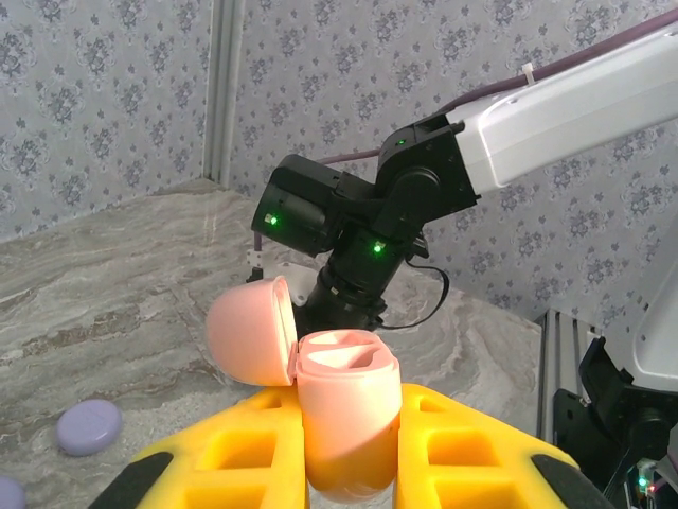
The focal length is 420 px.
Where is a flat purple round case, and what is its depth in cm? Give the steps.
Position in the image: (89, 426)
Edge pixels: (79, 403), (98, 451)
Size in pixels = √((98 − 79)² + (451 − 403)²) = 52 px
Physical size ≈ 4.6 cm
Distance = focal length × physical size ÷ size in pixels = 420 × 4.6 ÷ 52 = 37.2 cm
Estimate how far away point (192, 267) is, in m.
0.600
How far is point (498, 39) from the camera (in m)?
0.618
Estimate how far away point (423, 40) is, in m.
0.661
